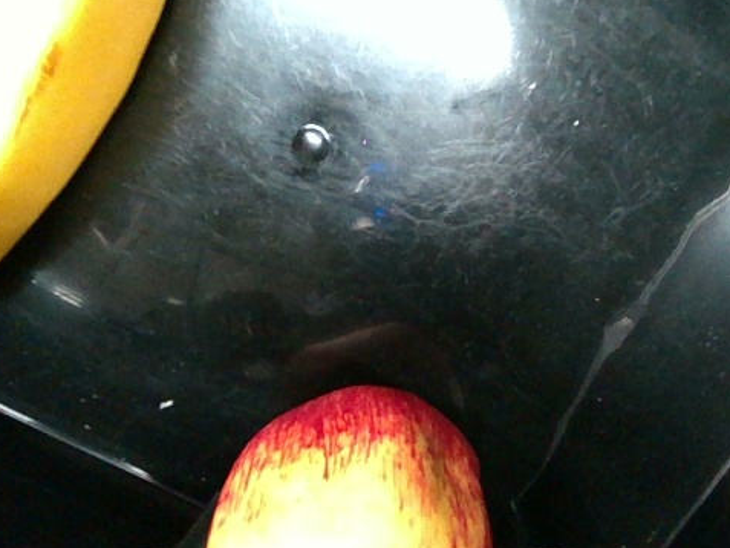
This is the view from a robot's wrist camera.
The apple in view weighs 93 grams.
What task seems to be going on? Possibly picking up or sorting fruit.
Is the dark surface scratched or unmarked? The dark surface is scratched.
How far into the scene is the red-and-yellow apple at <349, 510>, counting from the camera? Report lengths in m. 0.106 m.
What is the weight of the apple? 93 grams
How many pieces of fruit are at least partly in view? Two pieces of fruit are partly in view.
